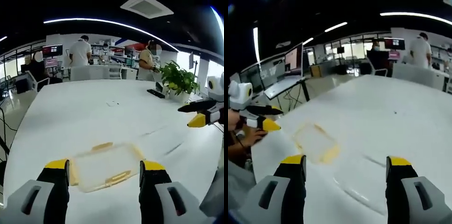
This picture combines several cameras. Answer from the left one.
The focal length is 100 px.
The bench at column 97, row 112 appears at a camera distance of 0.44 m.
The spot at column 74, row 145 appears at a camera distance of 0.27 m.
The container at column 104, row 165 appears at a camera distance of 0.22 m.
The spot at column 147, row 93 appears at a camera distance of 0.78 m.
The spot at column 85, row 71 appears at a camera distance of 0.98 m.
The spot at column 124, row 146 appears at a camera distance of 0.28 m.
